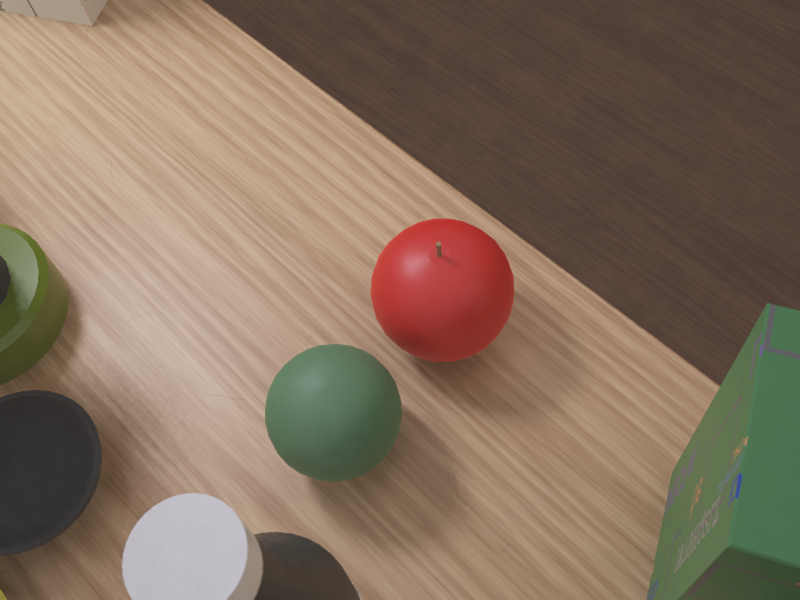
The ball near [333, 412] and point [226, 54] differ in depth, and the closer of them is the ball near [333, 412].
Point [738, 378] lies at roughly 32 cm from the camera.
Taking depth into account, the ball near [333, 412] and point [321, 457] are 2 cm apart.
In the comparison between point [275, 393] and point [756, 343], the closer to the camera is point [756, 343].
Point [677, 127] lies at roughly 132 cm from the camera.
